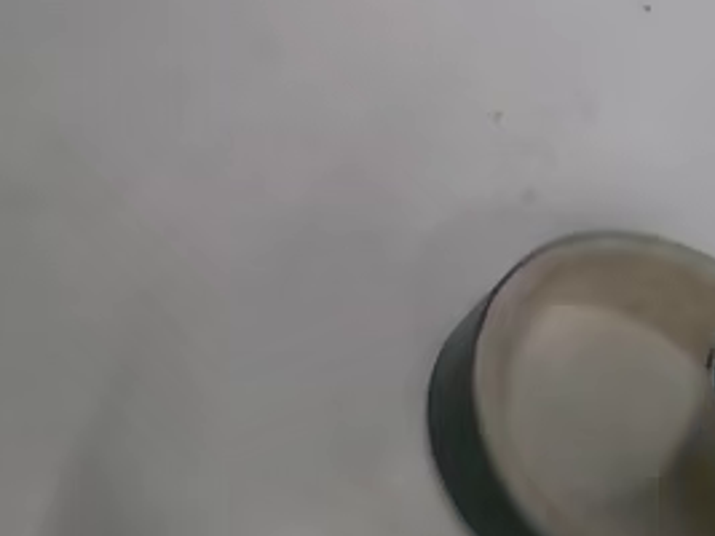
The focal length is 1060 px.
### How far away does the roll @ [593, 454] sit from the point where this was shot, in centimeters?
Roughly 13.7 cm.

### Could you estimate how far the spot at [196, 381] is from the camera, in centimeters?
Roughly 13.0 cm.

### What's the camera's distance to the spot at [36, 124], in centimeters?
Roughly 13.7 cm.

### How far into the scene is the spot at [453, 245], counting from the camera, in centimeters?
Roughly 14.6 cm.

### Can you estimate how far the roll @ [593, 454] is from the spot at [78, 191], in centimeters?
Roughly 7.3 cm.

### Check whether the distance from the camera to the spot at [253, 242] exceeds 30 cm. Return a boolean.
False

